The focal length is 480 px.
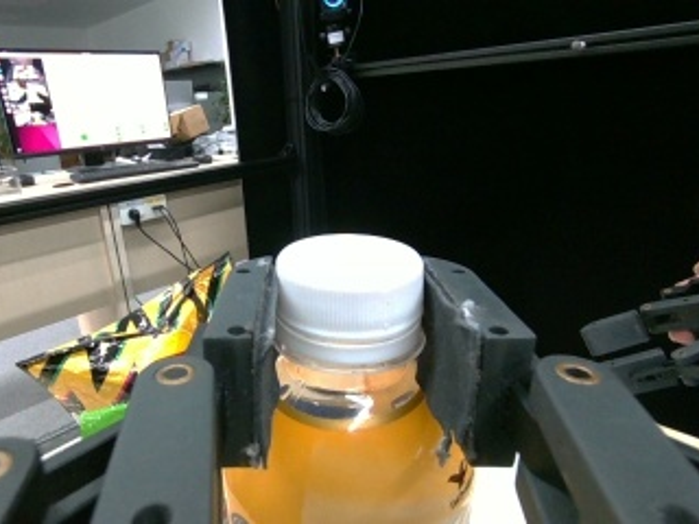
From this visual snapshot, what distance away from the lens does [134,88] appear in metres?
1.741

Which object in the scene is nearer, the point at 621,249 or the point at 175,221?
the point at 621,249

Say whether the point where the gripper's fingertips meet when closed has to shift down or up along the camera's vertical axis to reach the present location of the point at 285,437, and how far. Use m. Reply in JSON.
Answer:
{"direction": "down", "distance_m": 0.027}

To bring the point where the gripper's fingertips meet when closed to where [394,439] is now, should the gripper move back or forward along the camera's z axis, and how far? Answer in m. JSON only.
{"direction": "back", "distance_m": 0.023}

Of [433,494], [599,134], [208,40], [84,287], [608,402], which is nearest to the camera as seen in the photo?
[608,402]

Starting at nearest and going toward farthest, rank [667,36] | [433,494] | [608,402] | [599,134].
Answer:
[608,402]
[433,494]
[667,36]
[599,134]

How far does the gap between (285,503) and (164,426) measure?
0.135 feet

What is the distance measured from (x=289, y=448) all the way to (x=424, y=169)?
3.974ft

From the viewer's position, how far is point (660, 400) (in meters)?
1.053

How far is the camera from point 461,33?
110.1 centimetres

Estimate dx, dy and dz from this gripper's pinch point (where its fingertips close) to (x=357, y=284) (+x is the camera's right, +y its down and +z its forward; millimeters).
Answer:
(2, -3, -25)

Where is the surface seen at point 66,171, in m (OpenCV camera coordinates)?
(-1.058, -0.340, 1.680)

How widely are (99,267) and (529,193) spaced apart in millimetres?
1350

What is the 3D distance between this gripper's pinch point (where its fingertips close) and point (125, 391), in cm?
24.2

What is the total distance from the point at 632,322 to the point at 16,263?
157.4 cm

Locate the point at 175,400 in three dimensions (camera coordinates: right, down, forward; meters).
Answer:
(-0.024, 0.019, 0.063)

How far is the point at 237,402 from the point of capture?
76mm

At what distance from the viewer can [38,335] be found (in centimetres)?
210.0

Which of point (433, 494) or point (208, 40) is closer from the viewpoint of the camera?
point (433, 494)

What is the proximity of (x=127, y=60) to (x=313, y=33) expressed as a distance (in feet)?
2.782

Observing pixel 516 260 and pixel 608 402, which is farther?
pixel 516 260

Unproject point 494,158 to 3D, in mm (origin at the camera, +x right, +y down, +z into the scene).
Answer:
(336, -242, 1139)

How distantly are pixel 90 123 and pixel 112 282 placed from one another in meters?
0.594

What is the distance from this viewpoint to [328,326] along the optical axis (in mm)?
89

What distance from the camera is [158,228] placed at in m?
1.598

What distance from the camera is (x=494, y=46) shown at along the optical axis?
106.0 cm

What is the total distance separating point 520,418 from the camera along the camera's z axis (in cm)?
7.7
